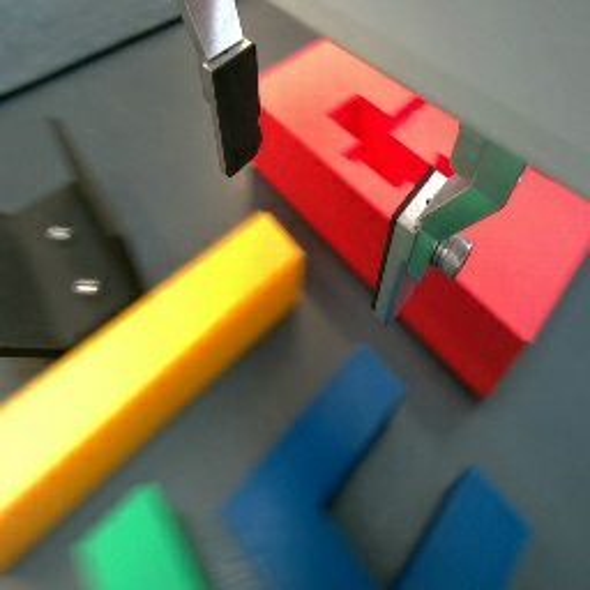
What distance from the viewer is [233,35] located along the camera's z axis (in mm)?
138

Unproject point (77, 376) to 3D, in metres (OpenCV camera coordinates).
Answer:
(-0.109, 0.032, 0.184)

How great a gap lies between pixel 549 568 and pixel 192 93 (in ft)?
1.300

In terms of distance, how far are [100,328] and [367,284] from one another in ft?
0.602

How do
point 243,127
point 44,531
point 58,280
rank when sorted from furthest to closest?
point 58,280
point 44,531
point 243,127

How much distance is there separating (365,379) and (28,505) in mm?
168

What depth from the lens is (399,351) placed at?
23.3cm

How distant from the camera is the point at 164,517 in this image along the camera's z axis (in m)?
0.146

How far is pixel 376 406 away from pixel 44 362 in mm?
206

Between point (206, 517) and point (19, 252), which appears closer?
point (206, 517)

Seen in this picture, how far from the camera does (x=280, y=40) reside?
42.1cm

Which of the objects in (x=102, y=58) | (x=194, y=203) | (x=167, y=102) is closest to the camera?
(x=194, y=203)

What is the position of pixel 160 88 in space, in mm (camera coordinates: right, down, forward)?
(-135, -162, 375)

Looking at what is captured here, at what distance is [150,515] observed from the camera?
14.6cm

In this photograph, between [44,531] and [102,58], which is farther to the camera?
[102,58]

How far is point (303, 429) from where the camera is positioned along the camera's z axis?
179mm

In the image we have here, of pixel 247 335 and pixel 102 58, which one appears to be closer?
pixel 247 335

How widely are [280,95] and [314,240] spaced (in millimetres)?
86

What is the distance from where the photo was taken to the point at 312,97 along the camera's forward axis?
27.0 cm

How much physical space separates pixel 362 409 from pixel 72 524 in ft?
0.518

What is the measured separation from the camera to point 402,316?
0.790 feet

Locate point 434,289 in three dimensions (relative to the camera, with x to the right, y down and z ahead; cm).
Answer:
(8.4, -0.2, 20.7)

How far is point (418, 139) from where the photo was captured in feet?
0.861
